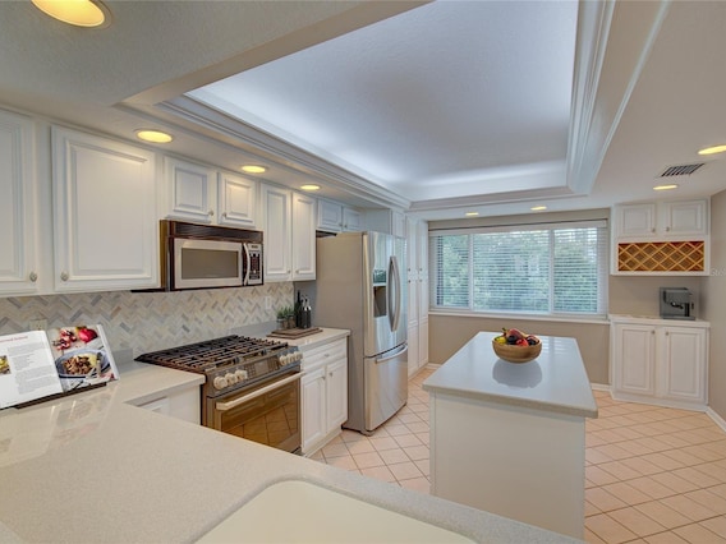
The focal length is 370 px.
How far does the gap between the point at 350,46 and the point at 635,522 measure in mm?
3053

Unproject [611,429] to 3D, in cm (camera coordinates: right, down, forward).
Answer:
(227, 145, 349)

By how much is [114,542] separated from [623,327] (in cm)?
483

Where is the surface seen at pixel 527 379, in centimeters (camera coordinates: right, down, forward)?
(88, 58, 203)

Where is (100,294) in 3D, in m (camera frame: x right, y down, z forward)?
(-1.50, 0.13, 2.04)

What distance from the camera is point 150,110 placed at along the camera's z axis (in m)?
1.62

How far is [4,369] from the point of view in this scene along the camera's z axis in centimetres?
144

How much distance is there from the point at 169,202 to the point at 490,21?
1.86 m

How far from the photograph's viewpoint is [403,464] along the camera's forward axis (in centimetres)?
283

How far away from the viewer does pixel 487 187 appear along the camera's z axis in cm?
425

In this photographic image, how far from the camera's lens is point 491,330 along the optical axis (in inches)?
204

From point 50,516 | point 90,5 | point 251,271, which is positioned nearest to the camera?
point 50,516

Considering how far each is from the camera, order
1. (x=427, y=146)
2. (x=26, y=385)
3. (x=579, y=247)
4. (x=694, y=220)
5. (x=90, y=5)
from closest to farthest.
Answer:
(x=90, y=5), (x=26, y=385), (x=427, y=146), (x=694, y=220), (x=579, y=247)

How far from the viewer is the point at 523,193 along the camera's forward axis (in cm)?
384

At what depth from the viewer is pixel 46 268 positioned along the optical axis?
1575 mm

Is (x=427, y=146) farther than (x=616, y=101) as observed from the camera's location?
Yes

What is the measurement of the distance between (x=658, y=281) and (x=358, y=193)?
3.58m

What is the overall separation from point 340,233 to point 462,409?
211cm

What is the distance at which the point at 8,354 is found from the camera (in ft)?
4.83

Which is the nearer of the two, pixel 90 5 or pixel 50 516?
pixel 50 516

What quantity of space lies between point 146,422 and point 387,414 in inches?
103

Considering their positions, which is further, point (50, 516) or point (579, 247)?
point (579, 247)

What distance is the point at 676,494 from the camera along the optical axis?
250 cm
